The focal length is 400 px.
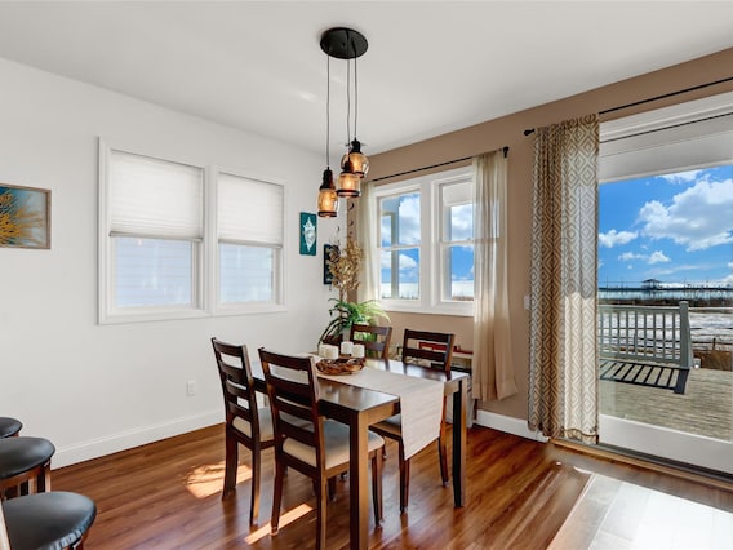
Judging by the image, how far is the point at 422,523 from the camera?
221 cm

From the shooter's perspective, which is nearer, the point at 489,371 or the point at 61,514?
the point at 61,514

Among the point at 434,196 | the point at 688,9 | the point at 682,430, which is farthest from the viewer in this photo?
the point at 434,196

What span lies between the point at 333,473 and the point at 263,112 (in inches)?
116

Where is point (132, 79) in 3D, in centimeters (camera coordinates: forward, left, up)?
(295, 170, 142)

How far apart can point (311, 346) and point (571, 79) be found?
351 cm

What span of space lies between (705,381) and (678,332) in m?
0.35

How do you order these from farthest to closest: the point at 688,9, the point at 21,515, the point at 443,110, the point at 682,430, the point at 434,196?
1. the point at 434,196
2. the point at 443,110
3. the point at 682,430
4. the point at 688,9
5. the point at 21,515

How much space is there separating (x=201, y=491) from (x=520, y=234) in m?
3.05

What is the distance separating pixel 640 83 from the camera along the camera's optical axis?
112 inches

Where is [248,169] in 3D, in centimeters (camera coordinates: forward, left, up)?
(399, 116, 104)

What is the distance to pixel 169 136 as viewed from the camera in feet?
11.3

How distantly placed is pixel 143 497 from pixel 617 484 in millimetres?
2971

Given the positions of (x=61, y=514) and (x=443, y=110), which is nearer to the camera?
(x=61, y=514)

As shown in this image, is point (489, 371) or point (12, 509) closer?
point (12, 509)

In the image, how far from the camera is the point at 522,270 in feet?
11.3

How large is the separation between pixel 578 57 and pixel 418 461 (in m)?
3.00

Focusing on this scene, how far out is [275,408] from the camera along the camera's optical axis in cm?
208

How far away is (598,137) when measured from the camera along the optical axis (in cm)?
295

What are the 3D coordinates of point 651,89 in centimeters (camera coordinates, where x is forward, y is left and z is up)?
(280, -199, 129)

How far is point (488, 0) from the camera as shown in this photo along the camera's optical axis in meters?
2.10

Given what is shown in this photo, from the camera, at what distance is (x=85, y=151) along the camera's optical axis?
3021 mm

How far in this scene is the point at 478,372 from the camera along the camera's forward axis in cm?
352
